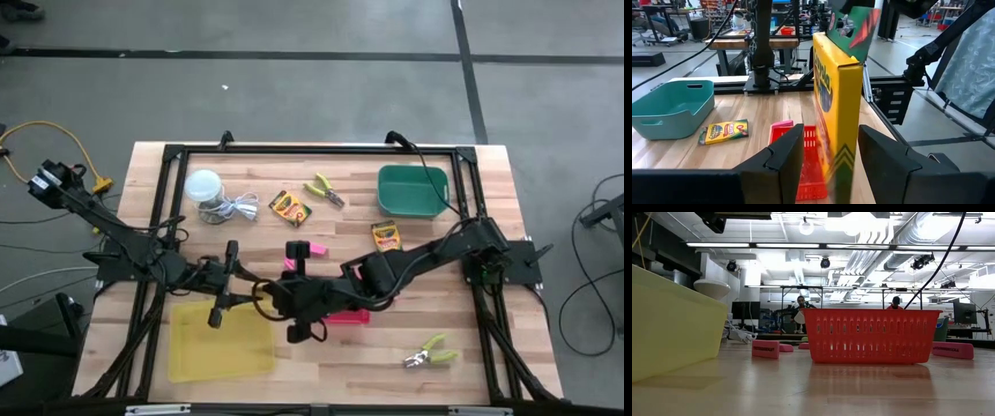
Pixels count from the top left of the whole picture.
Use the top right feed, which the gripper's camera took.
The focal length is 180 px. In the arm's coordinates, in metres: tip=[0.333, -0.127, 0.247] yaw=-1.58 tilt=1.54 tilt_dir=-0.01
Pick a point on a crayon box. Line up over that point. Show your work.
Crayon box: at (839, 102)
Where the gripper would land: (831, 135)
Error right in the picture ≈ -0.002 m
Error up in the picture ≈ -0.022 m (as if seen from straight overhead; perspective puts the point's pixel above the landing spot)
Picture right, in the arm's axes = (cos(yaw), sin(yaw)) = (cos(-1.58), sin(-1.58)) = (-0.009, -1.000)
Picture up, in the arm's axes = (-sin(yaw), cos(yaw)) = (1.000, -0.009)
Move = error right * picture right + error up * picture up = -0.002 * (-0.009, -1.000) + (-0.022) * (1.000, -0.009) = (-0.022, 0.002) m
Goal = tip + move = (0.333, -0.127) + (-0.022, 0.002) = (0.311, -0.125) m
Length of the move = sqrt((-0.022)^2 + 0.002^2) = 0.022 m
Lined up before moving (within 0.02 m)? 0.022 >= 0.02, so no
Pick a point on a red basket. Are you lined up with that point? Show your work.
Red basket: at (810, 164)
Where the gripper would land: (831, 135)
Error right in the picture ≈ -0.007 m
Error up in the picture ≈ 0.235 m (as if seen from straight overhead; perspective puts the point's pixel below the landing spot)
Picture right, in the arm's axes = (cos(yaw), sin(yaw)) = (cos(-1.58), sin(-1.58)) = (-0.009, -1.000)
Picture up, in the arm's axes = (-sin(yaw), cos(yaw)) = (1.000, -0.009)
Move = error right * picture right + error up * picture up = -0.007 * (-0.009, -1.000) + 0.235 * (1.000, -0.009) = (0.235, 0.005) m
Goal = tip + move = (0.333, -0.127) + (0.235, 0.005) = (0.568, -0.122) m
Length of the move = sqrt(0.235^2 + 0.005^2) = 0.235 m
Lined up (within 0.02 m)? 0.235 >= 0.02, so no
